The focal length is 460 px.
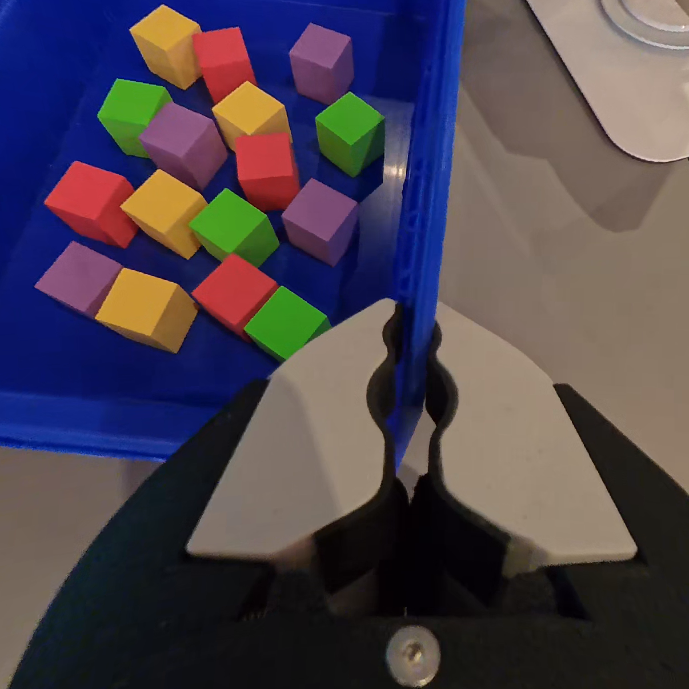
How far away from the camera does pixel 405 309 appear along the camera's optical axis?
0.430 feet

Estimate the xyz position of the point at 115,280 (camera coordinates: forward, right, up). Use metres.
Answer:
(0.211, -0.093, 0.027)

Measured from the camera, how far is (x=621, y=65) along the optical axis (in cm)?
25.9

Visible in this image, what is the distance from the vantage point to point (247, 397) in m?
0.095

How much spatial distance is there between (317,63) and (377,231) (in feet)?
0.305

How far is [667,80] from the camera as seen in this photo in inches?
9.91

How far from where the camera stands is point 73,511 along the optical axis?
0.208m

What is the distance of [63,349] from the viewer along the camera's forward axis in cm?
22.9

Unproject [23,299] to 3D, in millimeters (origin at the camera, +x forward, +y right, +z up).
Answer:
(238, -145, 21)

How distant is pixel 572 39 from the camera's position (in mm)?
268

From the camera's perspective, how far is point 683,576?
5.6 cm

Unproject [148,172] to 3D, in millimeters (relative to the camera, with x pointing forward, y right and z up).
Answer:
(256, -98, 90)

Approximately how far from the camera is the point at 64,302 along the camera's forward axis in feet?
0.706
